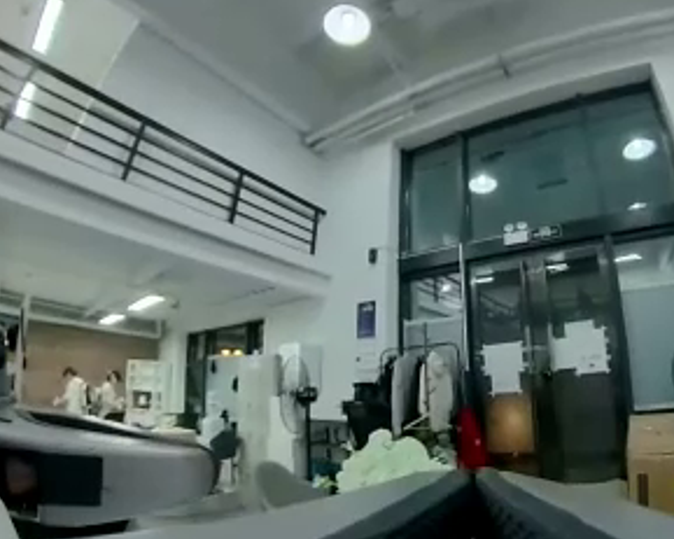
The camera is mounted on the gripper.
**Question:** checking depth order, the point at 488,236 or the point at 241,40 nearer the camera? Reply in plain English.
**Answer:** That's the point at 488,236.

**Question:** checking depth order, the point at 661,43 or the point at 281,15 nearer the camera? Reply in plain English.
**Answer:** That's the point at 661,43.

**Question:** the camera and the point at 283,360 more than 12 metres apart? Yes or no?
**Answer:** No.

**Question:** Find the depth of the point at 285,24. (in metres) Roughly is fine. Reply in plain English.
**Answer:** Its depth is about 5.1 metres.

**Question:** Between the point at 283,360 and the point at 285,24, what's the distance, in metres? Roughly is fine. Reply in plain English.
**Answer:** Roughly 5.0 metres.

